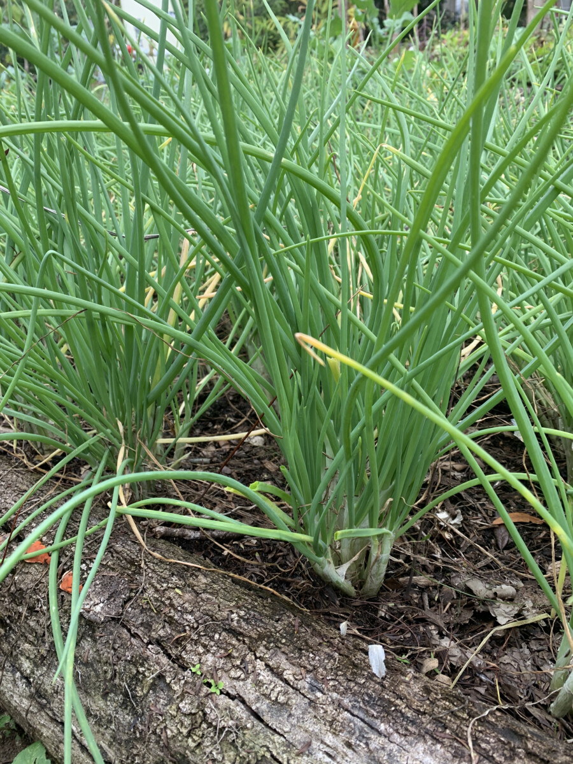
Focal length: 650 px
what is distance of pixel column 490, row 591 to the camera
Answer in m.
Roughly 0.381 metres
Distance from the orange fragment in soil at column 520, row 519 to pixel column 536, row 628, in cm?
Roughly 8.3 centimetres
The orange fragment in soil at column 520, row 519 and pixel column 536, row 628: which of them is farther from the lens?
The orange fragment in soil at column 520, row 519
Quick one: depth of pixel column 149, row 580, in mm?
Roughly 366 millimetres
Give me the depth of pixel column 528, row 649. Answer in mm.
Roughly 348 millimetres
